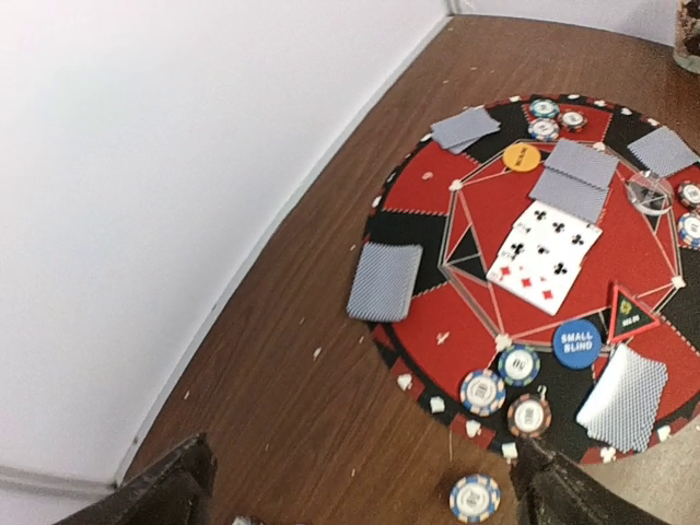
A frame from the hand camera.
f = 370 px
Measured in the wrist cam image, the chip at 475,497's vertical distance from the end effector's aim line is 19 centimeters down.
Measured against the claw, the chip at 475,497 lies right.
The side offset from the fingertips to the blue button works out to 20 centimeters to the right.
